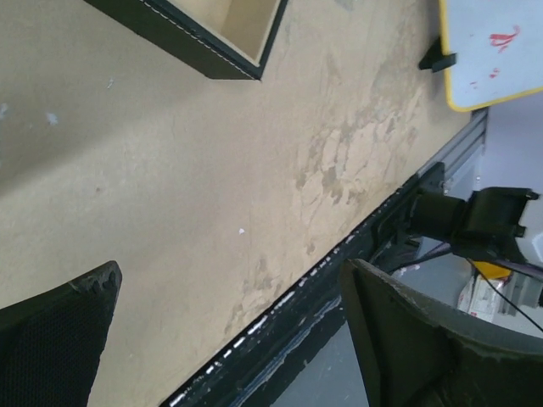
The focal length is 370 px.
Prompt: Can you tell me which is farther away, the spot at pixel <443, 155> or the spot at pixel <60, 381>?
Response: Ranking the spot at pixel <443, 155> and the spot at pixel <60, 381> by depth, the farther comes out as the spot at pixel <443, 155>.

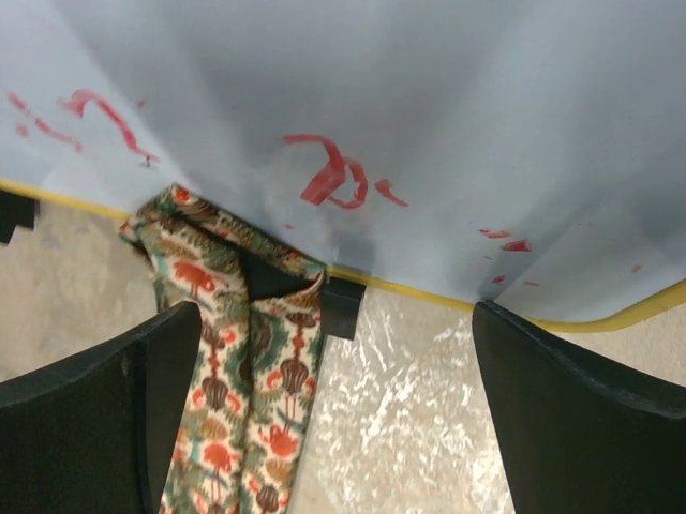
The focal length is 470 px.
Prompt: Can you tell me which is farther away, the spot at pixel <366, 464> or the spot at pixel <84, 390>?
Response: Ranking the spot at pixel <366, 464> and the spot at pixel <84, 390> by depth, the farther comes out as the spot at pixel <366, 464>.

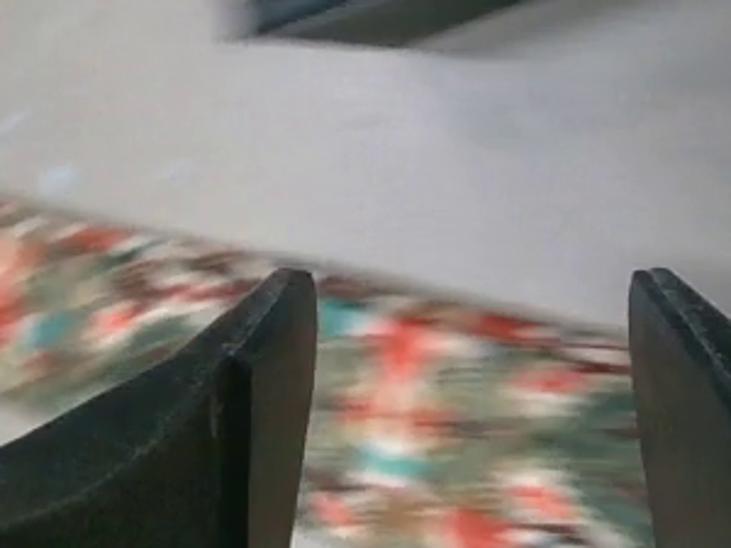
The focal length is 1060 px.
Prompt: Can you tell me which is farther away, the spot at pixel <222, 52> or the spot at pixel <232, 378>?
Response: Ranking the spot at pixel <222, 52> and the spot at pixel <232, 378> by depth, the farther comes out as the spot at pixel <222, 52>.

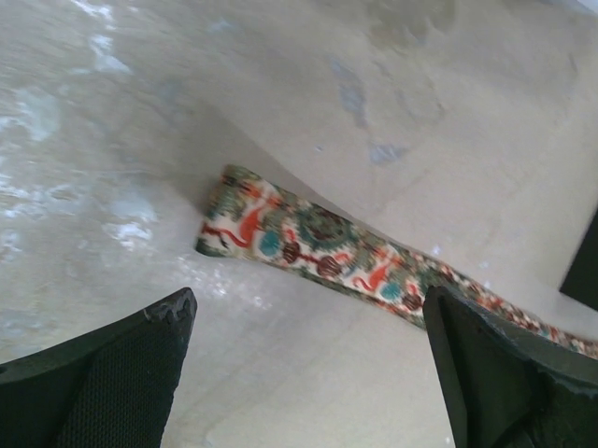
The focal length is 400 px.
Prompt: Can you tell me which is farther away, the spot at pixel <93, 385> or the spot at pixel <64, 170>?
Response: Ranking the spot at pixel <93, 385> and the spot at pixel <64, 170> by depth, the farther comes out as the spot at pixel <64, 170>.

